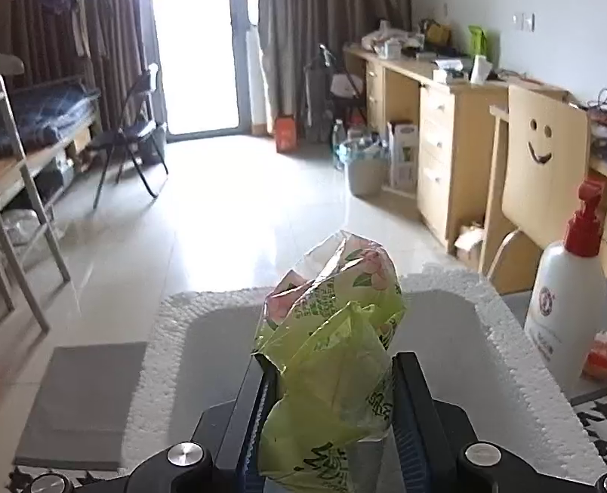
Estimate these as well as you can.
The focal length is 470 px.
Query: Say the depth of the surface at (334, 102). Measure in meters. A rough figure will do. Use a full sentence.
Result: The surface at (334, 102) lies at roughly 3.1 m from the camera.
Query: Find the depth of the surface at (111, 22). Measure in meters. A rough figure will do. Use a full sentence.
Result: The photo places the surface at (111, 22) at a depth of 3.0 m.
Query: distance from camera to the surface at (546, 289)? Measure in meters. A rough figure will do. Tell me briefly.
Result: The depth of the surface at (546, 289) is 0.3 m.
